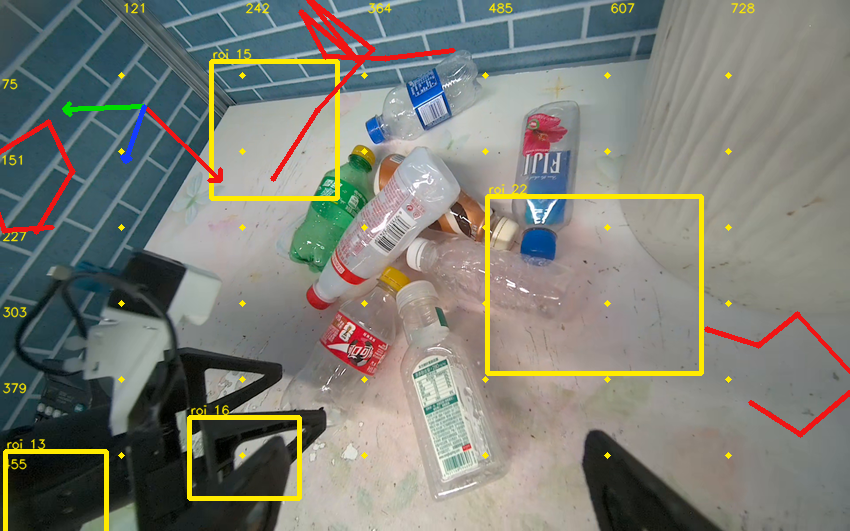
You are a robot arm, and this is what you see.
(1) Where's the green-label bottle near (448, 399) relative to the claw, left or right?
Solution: Right
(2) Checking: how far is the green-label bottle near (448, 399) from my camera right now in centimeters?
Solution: 22.3 centimeters
